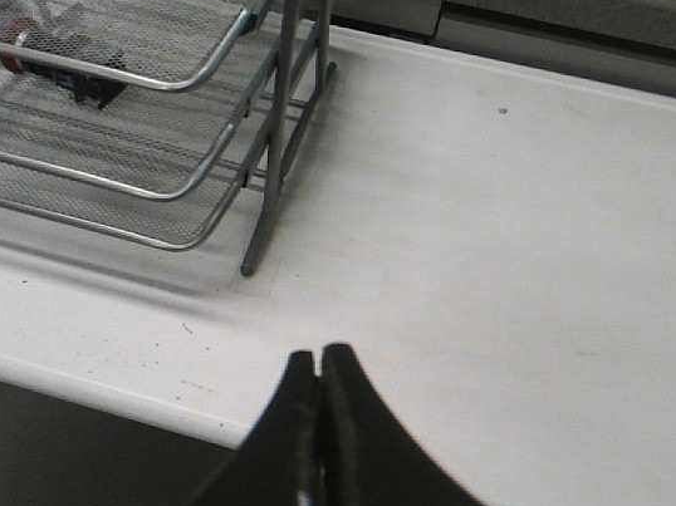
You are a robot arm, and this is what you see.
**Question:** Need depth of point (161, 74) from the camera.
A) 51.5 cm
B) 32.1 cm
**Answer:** B

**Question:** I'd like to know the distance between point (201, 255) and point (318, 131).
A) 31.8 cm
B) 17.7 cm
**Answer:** B

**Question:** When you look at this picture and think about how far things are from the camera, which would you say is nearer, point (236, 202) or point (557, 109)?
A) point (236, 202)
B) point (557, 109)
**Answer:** A

